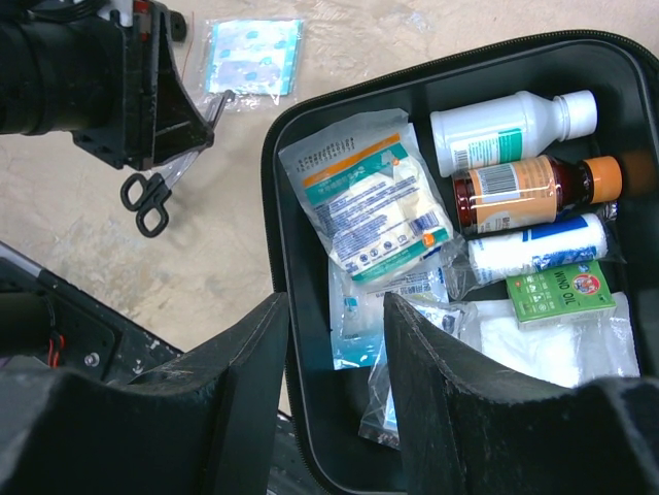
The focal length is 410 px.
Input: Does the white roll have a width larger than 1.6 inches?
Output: no
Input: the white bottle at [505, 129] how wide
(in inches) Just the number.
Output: 1.6
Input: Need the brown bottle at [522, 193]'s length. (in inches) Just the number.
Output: 3.9
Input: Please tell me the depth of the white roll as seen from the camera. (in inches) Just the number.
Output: 10.1
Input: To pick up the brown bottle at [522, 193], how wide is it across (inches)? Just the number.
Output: 1.6
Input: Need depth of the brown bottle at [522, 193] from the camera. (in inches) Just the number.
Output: 9.9
